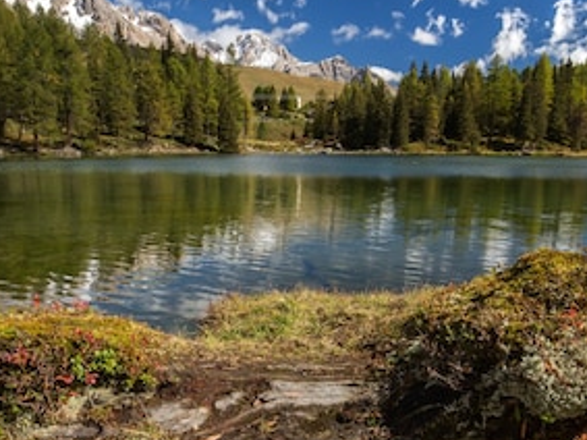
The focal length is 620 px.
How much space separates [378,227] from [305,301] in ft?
59.6

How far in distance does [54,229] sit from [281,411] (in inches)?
1065

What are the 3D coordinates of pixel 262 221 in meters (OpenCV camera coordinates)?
(-1.78, 0.15, 35.35)

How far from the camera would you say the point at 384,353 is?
861 centimetres

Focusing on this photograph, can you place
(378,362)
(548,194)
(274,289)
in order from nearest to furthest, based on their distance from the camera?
1. (378,362)
2. (274,289)
3. (548,194)

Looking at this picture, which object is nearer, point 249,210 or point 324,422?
point 324,422

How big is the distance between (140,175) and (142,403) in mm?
66168

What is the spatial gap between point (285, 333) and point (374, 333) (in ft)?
7.36

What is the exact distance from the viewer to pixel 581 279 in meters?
7.99

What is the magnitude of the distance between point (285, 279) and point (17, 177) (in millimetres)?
50395

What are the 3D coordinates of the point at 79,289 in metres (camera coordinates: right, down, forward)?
(-6.78, 2.24, 19.43)

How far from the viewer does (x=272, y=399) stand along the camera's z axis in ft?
24.0

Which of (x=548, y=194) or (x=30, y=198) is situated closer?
(x=30, y=198)

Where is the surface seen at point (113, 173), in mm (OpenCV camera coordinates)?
(-21145, -5273, 72873)

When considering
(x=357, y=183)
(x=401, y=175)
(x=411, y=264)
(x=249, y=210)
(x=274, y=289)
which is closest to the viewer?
(x=274, y=289)

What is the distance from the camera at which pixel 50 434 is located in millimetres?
6282

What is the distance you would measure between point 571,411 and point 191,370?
4450 mm

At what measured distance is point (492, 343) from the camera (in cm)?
665

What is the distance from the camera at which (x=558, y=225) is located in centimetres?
3516

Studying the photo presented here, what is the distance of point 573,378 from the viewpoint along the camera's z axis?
238 inches

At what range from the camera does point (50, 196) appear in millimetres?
46540

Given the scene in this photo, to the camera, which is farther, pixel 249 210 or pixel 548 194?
pixel 548 194

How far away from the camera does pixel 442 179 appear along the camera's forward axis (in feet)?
230
